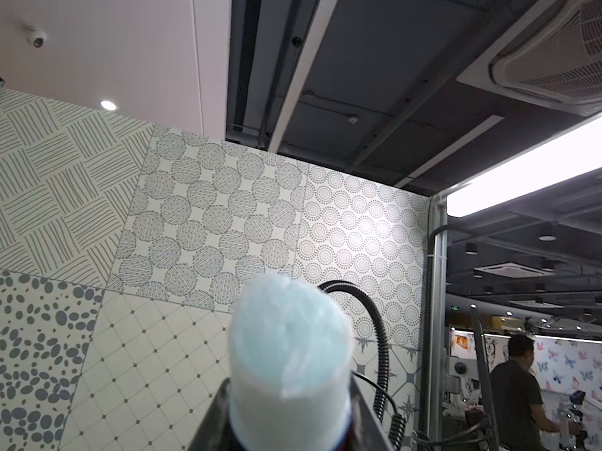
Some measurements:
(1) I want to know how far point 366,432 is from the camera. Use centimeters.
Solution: 8 cm
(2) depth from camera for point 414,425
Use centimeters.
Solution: 77 cm
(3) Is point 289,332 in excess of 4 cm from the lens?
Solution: yep
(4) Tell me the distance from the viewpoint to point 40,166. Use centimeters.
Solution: 69 cm
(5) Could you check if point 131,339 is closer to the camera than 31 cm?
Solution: nope
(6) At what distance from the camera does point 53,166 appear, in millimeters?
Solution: 695 mm
